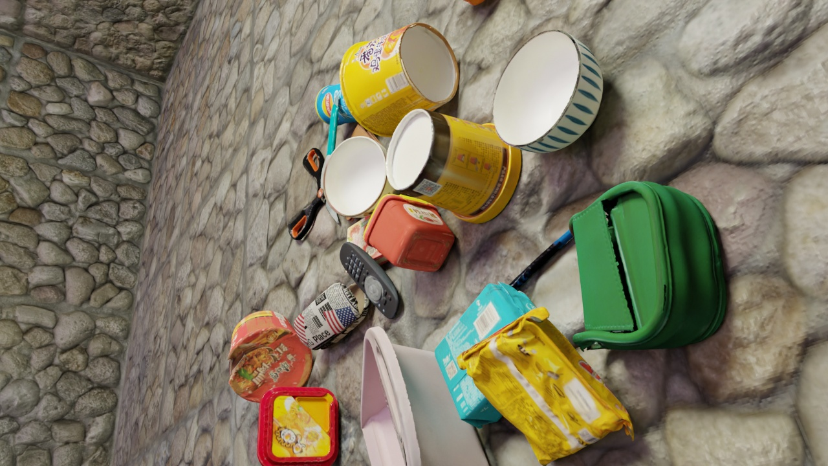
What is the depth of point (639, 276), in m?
0.442
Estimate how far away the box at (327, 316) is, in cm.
89.0
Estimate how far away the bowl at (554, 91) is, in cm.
58.4
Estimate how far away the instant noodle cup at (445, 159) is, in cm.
67.3
